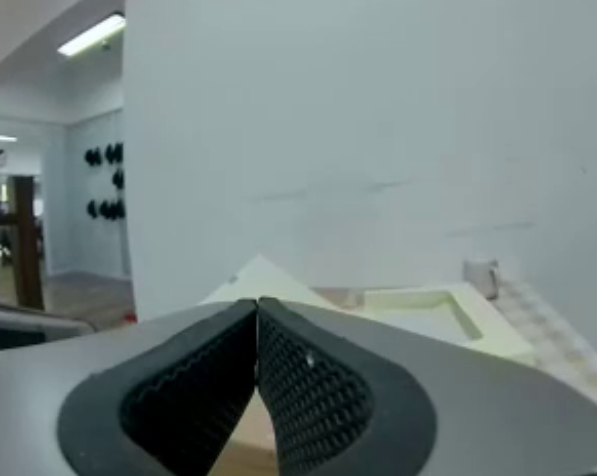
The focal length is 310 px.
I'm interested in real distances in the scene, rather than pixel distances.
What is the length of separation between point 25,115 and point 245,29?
434.8 cm

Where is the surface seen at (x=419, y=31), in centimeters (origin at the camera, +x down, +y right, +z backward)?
(-55.8, 36.8, -73.6)

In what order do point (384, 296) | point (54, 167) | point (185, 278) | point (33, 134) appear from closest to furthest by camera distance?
point (384, 296)
point (185, 278)
point (33, 134)
point (54, 167)

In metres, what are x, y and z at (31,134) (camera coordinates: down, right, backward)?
(-1.321, -3.963, -3.419)

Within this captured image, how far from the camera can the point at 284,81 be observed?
88.4cm

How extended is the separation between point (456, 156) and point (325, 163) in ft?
1.199

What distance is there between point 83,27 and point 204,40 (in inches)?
44.57

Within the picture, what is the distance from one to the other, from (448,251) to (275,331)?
33.39 inches

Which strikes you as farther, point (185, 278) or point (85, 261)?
point (85, 261)

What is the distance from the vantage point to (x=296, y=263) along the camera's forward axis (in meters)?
0.983

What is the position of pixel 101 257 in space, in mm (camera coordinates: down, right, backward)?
(411, -2801, -4034)

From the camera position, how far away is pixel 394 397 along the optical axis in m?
0.065

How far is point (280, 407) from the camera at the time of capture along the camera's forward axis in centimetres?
9.9

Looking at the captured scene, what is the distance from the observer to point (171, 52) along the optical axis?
0.990 m

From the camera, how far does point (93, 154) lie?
371.8cm

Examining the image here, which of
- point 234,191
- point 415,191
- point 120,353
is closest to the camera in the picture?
point 120,353

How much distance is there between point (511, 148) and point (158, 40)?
130.5 centimetres

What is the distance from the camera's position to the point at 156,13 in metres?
0.980

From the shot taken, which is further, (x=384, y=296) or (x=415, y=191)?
(x=415, y=191)

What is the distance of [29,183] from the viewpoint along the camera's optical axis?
1.648m

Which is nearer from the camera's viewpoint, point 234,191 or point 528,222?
point 528,222

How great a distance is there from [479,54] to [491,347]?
734 millimetres

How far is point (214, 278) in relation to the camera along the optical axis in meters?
1.091
